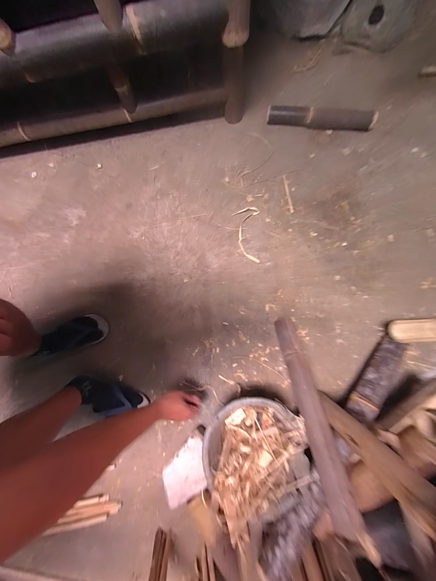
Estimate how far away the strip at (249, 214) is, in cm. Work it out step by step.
Endpoints: (249, 206), (249, 260)
Physical size ≈ 21.0 cm
Size in pixels = 260 - 206 = 54 px
Focal length ≈ 210 px
Distance from the camera = focal length × physical size / size in pixels = 210 × 21.0 / 54 = 81.7 cm
